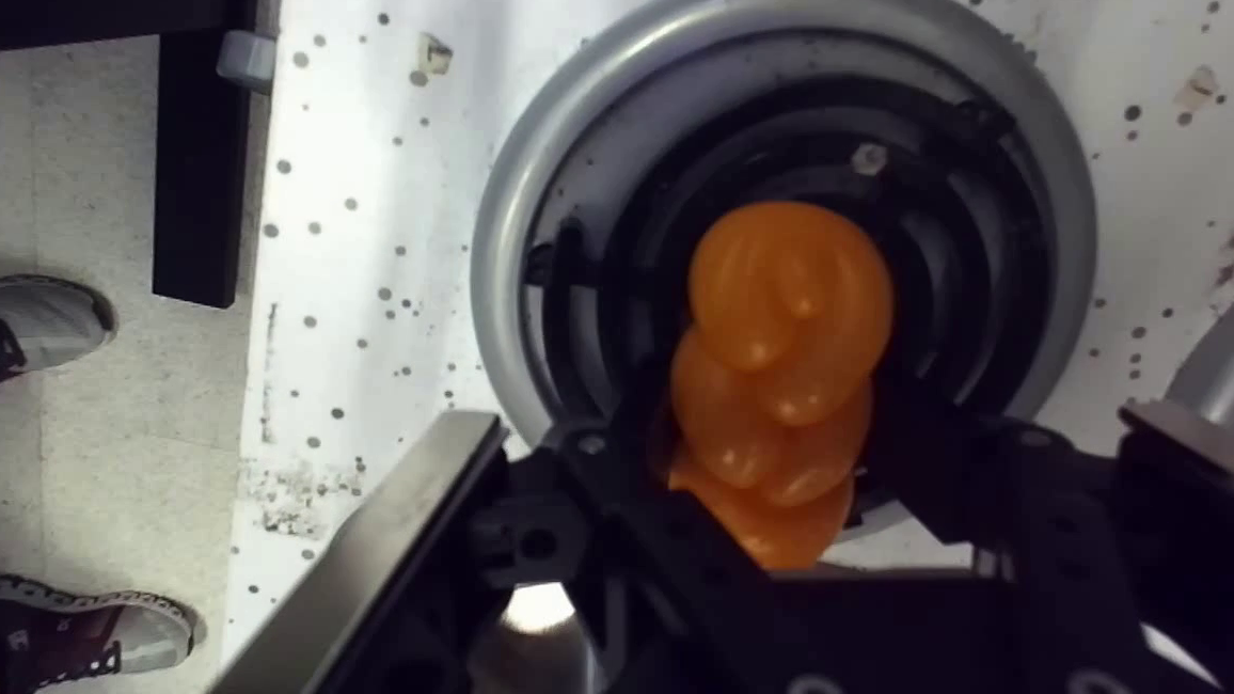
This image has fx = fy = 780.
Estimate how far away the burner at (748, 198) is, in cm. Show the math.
Actual size ≈ 12.7 cm
Endpoints: (481, 213), (1087, 181)
Apparent size = √((1087 − 481)² + (213 − 181)²) = 607 px
Depth = focal length × actual size ÷ apparent size = 780 × 12.7 ÷ 607 = 16.3 cm
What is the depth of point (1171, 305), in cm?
18.5
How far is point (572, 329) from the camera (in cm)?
17.2
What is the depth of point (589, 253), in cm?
16.7
